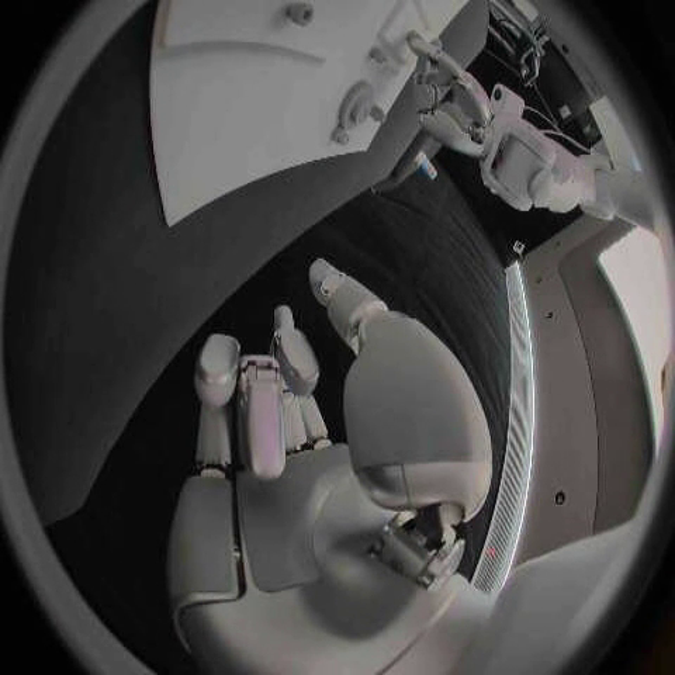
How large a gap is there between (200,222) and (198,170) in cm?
5.3

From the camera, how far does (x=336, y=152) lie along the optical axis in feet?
0.828

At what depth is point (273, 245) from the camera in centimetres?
32.3

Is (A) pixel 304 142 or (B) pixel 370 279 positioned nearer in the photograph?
(A) pixel 304 142

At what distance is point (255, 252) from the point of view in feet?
0.929

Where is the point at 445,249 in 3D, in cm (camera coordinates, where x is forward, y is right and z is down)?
(123.1, 85.8, -52.9)

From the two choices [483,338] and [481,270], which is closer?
[483,338]

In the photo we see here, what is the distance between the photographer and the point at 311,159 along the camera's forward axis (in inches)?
8.61

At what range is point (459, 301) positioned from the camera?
1093 millimetres

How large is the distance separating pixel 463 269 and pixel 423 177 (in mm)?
885

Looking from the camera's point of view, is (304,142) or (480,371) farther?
(480,371)

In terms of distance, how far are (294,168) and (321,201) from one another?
0.521 ft

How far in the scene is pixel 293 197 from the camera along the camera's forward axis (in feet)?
0.877

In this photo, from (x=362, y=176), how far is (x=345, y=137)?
0.285m

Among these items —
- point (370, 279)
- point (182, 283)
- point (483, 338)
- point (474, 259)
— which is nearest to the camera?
point (182, 283)

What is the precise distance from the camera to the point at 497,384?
1031mm

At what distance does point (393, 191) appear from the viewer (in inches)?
47.46

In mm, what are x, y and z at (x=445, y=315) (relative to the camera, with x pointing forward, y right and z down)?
(980, 655, -97)

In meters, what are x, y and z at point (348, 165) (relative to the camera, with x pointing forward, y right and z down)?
(0.334, 0.033, -0.287)

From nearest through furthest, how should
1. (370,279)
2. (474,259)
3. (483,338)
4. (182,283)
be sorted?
(182,283) < (370,279) < (483,338) < (474,259)

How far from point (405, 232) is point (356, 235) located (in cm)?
40.3

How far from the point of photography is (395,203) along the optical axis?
1.164 metres

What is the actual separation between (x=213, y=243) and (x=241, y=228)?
0.043 m
